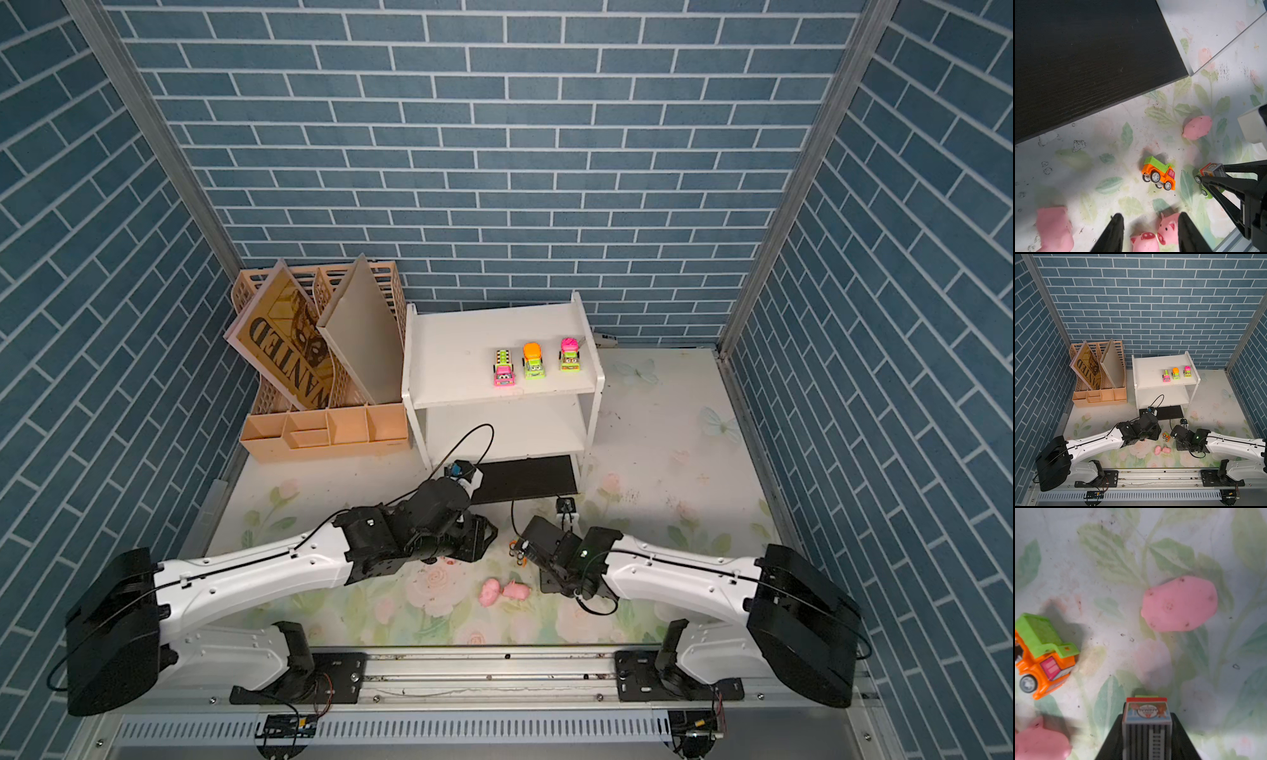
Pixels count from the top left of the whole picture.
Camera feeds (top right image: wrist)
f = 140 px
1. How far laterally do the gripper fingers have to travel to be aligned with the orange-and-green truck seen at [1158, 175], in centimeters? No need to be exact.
It's 1 cm to the right.
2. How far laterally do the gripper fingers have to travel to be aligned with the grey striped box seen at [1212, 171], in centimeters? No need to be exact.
It's 9 cm to the right.
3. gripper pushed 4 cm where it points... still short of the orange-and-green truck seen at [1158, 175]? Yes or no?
yes
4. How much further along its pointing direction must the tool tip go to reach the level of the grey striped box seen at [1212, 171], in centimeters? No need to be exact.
Looks like 10 cm.
